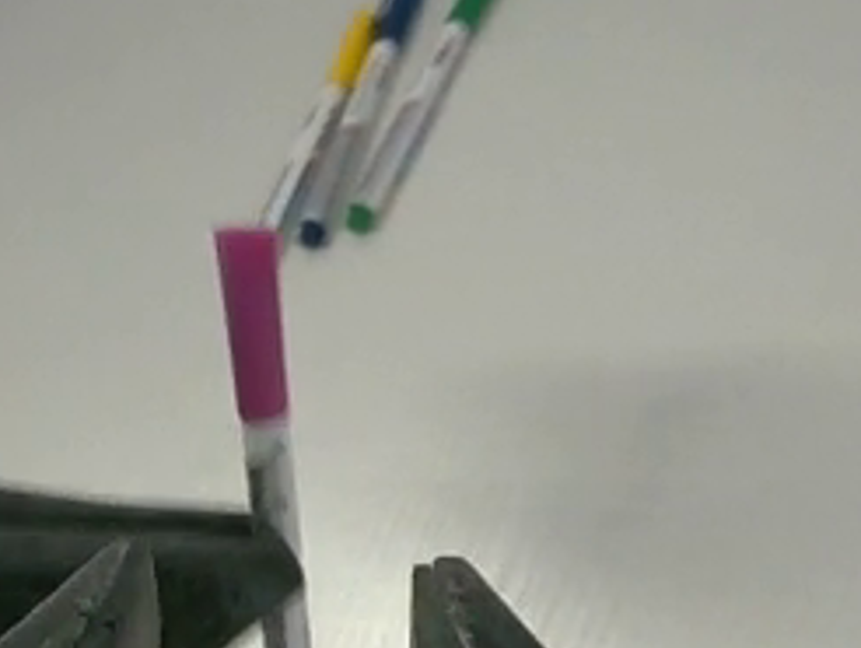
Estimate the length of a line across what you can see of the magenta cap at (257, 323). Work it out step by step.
Actual size ≈ 4.0 cm
Edge pixels: (246, 230), (269, 421)
Apparent size = sqrt((269 - 246)^2 + (421 - 230)^2) = 192 px
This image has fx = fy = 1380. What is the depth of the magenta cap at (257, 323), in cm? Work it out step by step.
Distance from the camera = focal length * actual size / apparent size = 1380 * 4.0 / 192 = 28.8 cm
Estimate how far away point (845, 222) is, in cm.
42.9
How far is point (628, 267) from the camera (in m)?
0.454
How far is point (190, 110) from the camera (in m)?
0.601
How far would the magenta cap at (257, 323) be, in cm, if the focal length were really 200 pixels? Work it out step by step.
Distance from the camera = focal length * actual size / apparent size = 200 * 4.0 / 192 = 4.2 cm
